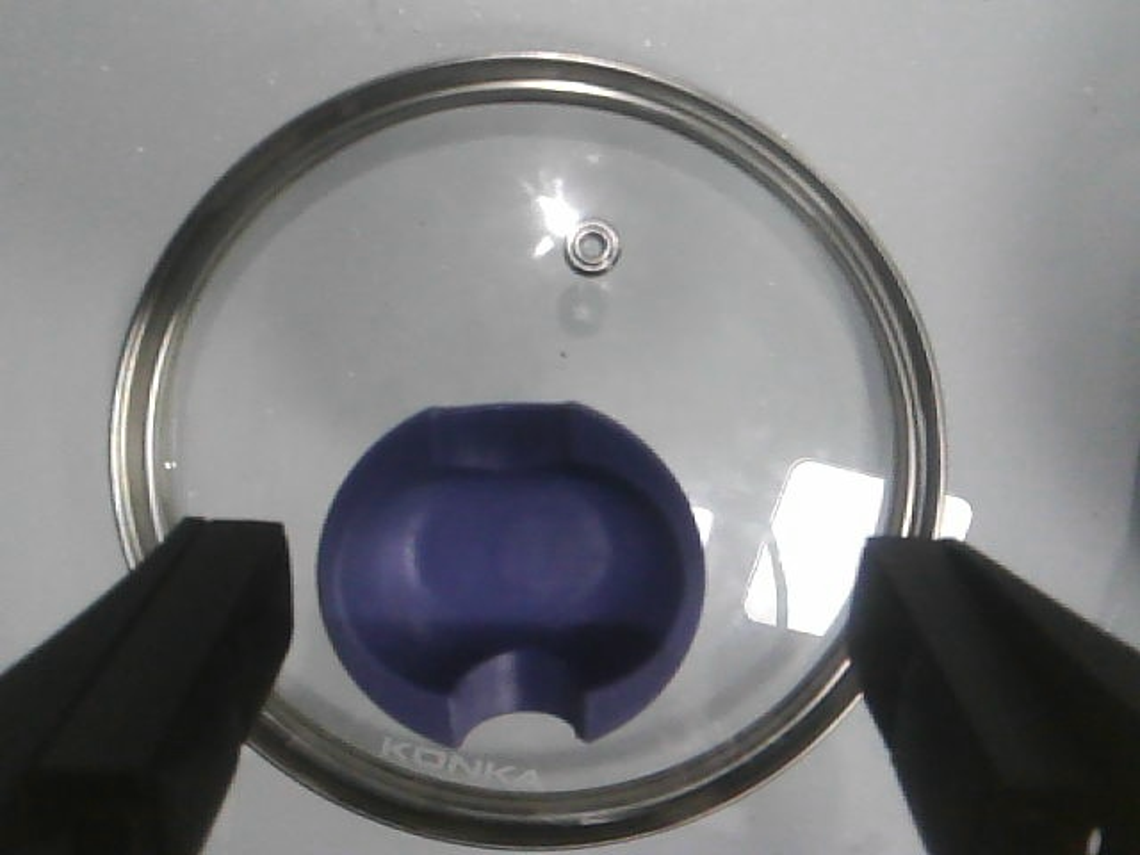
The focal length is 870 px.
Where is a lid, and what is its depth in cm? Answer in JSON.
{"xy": [526, 455], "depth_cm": 14.0}
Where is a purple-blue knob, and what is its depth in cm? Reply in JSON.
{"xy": [508, 570], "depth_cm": 14.6}
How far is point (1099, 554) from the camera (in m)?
0.194
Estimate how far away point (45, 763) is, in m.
0.067
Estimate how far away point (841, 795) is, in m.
0.208
